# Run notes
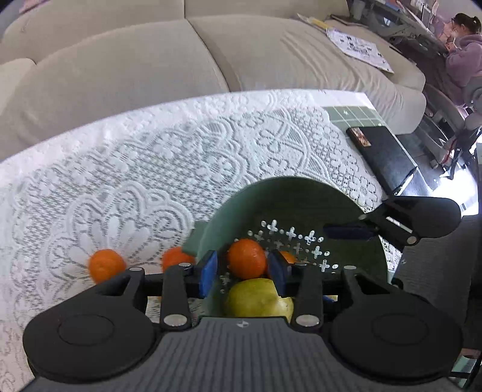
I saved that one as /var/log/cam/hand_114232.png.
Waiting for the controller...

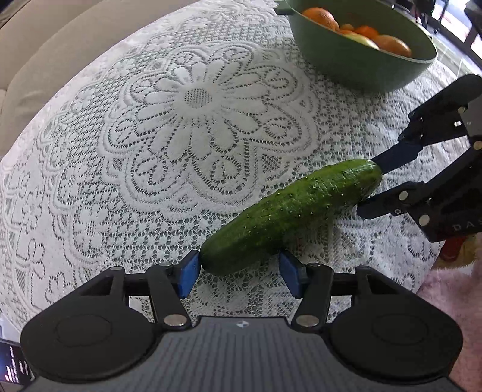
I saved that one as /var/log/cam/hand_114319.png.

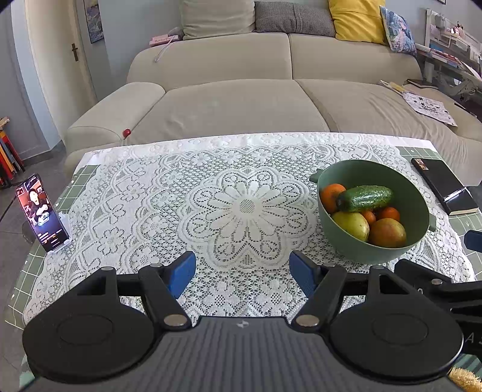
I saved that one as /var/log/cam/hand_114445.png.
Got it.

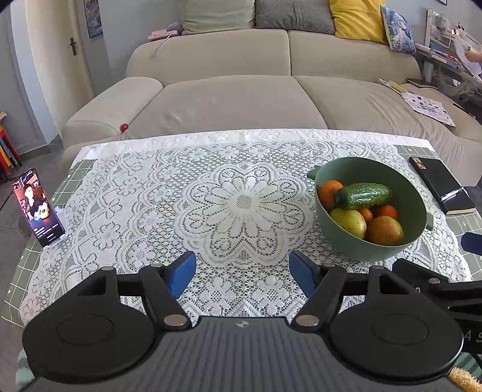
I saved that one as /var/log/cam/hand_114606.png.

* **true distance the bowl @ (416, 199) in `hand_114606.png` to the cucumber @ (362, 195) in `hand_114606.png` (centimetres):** 12
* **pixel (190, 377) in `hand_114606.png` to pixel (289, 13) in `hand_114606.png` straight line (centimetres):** 148
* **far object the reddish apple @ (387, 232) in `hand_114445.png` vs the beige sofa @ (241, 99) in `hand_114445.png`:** beige sofa
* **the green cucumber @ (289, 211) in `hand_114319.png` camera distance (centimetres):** 14
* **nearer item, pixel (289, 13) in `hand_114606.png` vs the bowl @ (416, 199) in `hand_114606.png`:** bowl @ (416, 199) in `hand_114606.png`
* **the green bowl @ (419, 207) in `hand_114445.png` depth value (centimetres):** 29
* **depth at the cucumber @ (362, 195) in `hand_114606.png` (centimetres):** 30
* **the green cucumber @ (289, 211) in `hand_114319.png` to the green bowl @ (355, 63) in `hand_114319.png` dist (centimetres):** 16
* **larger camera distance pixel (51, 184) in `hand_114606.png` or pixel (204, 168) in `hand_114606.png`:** pixel (51, 184) in `hand_114606.png`
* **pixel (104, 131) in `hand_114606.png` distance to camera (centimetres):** 71
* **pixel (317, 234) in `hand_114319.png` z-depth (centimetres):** 17
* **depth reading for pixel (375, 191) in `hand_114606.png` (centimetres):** 31
